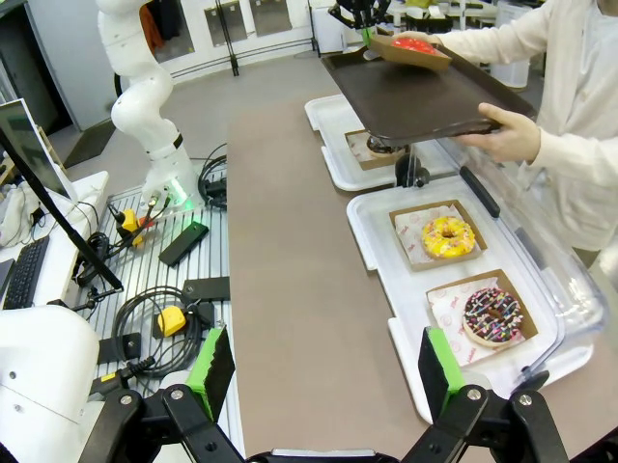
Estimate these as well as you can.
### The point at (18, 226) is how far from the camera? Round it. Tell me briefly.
Roughly 99cm from the viewpoint.

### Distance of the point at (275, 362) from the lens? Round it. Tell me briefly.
50cm, roughly.

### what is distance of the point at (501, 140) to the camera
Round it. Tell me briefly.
Somewhere near 44cm.

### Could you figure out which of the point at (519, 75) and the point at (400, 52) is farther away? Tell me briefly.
My answer is the point at (519, 75).

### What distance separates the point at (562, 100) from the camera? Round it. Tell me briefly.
Roughly 52cm.

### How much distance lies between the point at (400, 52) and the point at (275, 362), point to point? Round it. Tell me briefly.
Best guess: 59cm.

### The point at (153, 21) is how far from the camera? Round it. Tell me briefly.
I'd say 309cm.

